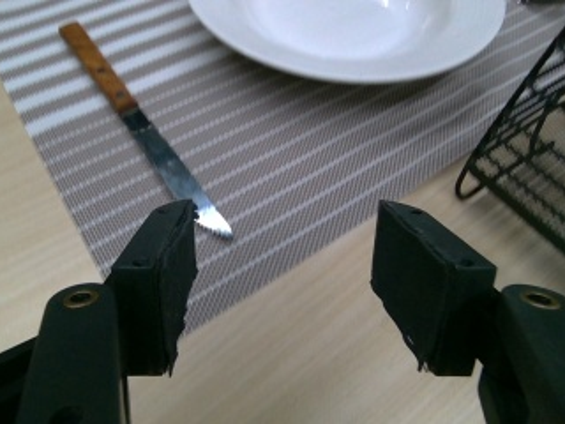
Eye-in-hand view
How far back from the lens is pixel [170, 62]? Answer in m. No need to be exact. Just the number. 0.26
how far between pixel [149, 149] and pixel [110, 253]
Answer in m. No need to be exact. Just the number. 0.06
Which has the larger depth value, pixel [145, 25] or pixel [110, 253]? pixel [145, 25]
